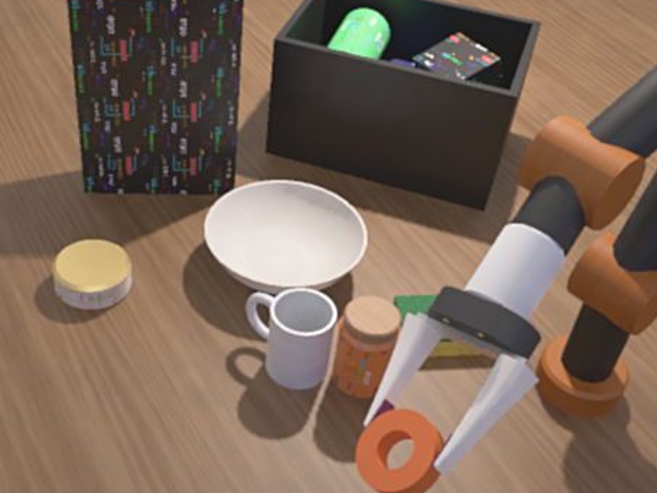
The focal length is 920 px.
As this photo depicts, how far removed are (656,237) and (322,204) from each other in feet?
1.32

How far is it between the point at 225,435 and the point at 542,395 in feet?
1.10

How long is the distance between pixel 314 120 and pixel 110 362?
0.43 m

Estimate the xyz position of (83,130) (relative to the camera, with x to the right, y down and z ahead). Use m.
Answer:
(-0.292, -0.138, 1.084)

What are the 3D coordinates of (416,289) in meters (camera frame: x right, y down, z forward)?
(0.101, 0.050, 1.076)

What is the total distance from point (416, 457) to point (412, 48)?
748 mm

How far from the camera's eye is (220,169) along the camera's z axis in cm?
114.3

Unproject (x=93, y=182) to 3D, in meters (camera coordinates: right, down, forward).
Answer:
(-0.294, -0.080, 1.135)

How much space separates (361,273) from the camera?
1.09 meters

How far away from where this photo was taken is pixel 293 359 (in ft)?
3.00

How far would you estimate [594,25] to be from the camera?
1.63 m

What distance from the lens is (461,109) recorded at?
1122 millimetres

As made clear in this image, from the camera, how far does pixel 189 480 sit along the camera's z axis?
0.84m

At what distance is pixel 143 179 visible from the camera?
3.742ft

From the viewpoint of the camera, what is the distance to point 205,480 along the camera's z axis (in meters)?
0.85

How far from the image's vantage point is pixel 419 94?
3.696 ft
